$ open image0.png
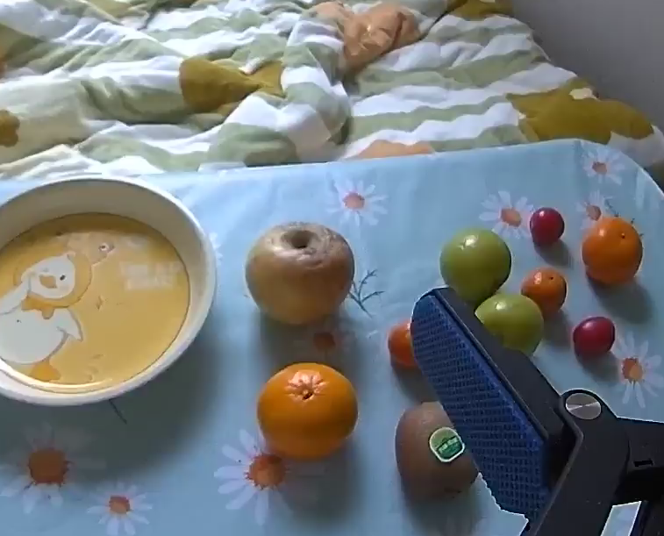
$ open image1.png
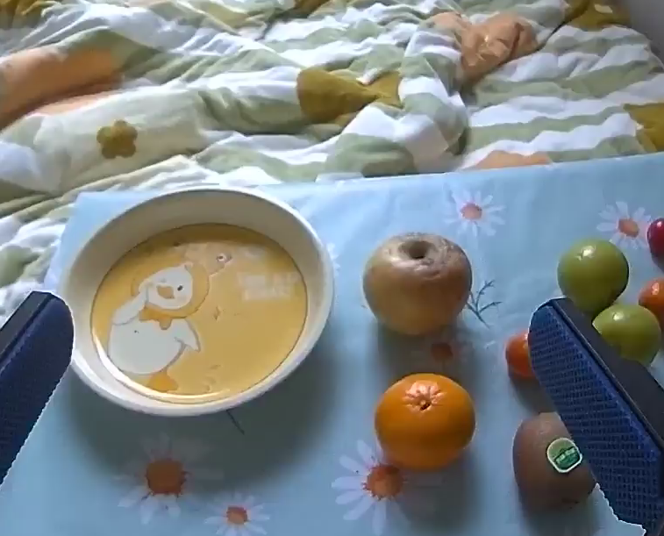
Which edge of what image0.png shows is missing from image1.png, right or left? right
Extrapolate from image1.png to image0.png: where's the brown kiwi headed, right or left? left
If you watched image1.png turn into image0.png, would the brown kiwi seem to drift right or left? left
